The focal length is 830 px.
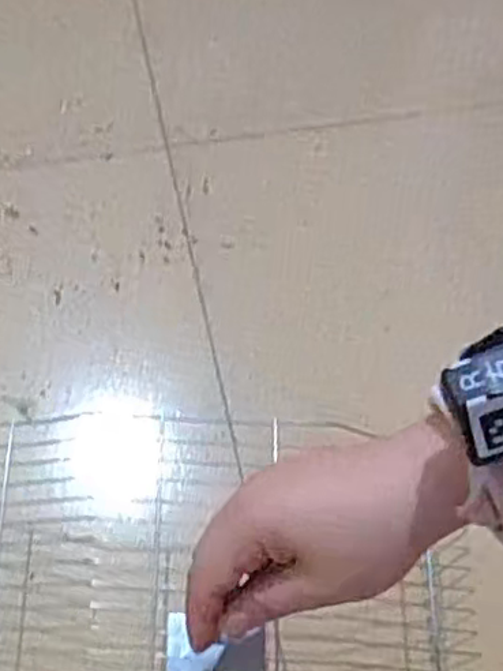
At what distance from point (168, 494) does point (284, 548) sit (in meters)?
0.282

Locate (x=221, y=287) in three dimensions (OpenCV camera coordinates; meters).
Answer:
(-0.026, -0.038, 0.701)

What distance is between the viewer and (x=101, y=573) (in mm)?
568

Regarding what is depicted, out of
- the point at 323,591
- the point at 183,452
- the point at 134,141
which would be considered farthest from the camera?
the point at 134,141

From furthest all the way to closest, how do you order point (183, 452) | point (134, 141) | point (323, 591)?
point (134, 141), point (183, 452), point (323, 591)

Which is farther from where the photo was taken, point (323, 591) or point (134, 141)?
point (134, 141)

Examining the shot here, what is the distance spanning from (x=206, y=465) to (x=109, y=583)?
0.116 meters

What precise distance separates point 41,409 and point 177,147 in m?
0.276

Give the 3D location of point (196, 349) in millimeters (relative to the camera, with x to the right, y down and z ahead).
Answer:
(-44, 12, 666)

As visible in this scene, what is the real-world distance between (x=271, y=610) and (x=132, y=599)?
0.243m

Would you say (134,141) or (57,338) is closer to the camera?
(57,338)

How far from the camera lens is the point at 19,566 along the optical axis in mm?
561

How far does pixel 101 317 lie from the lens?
665 mm

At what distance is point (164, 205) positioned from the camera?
73.1cm

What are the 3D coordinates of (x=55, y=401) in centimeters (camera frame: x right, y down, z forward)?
(-14.9, 4.9, 62.1)

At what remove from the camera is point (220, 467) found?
62.6 cm

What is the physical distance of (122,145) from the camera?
760 mm

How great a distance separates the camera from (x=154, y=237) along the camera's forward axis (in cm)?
71.4

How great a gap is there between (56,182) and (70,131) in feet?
0.178

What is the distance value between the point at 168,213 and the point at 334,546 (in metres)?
0.451

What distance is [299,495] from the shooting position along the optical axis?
33.6cm

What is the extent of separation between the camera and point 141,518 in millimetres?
590

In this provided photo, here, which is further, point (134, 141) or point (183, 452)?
point (134, 141)
